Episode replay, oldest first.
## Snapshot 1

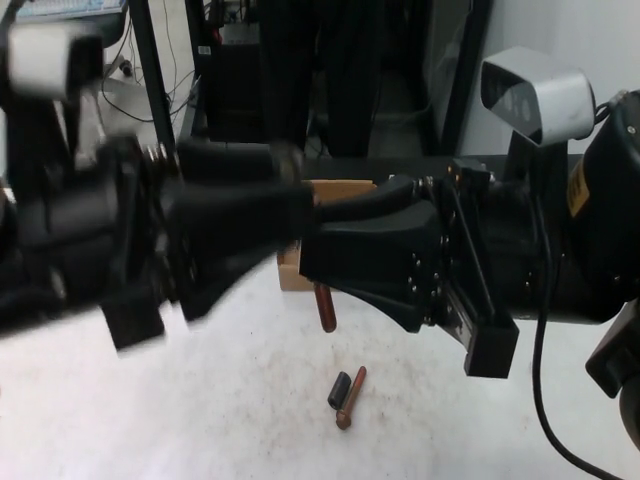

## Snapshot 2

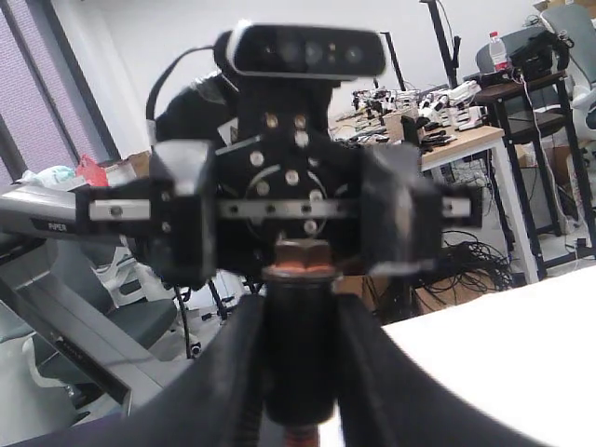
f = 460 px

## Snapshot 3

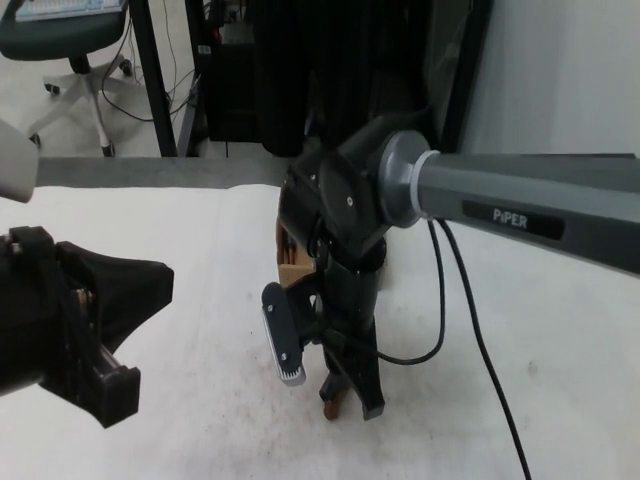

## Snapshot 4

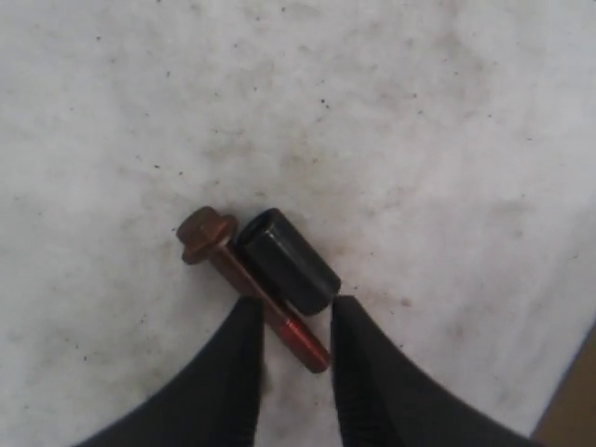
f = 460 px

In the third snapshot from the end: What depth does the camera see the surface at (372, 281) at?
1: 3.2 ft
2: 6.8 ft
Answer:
2
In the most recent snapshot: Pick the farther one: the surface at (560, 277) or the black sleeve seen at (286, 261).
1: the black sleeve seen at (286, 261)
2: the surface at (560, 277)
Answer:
2
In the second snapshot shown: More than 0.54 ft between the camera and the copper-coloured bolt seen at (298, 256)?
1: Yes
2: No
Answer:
2
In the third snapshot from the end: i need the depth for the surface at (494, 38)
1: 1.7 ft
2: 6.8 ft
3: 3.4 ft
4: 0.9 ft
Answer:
2
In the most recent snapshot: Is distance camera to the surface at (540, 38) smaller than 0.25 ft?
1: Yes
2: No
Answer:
2
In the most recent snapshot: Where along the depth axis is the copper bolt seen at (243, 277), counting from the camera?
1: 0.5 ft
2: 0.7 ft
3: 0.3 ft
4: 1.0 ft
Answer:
1
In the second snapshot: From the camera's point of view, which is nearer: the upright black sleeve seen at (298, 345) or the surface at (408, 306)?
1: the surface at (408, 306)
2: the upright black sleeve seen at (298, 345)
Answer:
2
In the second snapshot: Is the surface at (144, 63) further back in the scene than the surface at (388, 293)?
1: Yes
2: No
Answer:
1
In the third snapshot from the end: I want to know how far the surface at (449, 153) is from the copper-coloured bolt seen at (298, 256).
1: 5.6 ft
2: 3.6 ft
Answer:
1
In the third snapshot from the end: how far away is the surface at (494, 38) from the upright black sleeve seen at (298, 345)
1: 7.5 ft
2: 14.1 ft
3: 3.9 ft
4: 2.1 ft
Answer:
1
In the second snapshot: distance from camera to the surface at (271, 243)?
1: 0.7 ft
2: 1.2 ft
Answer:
1
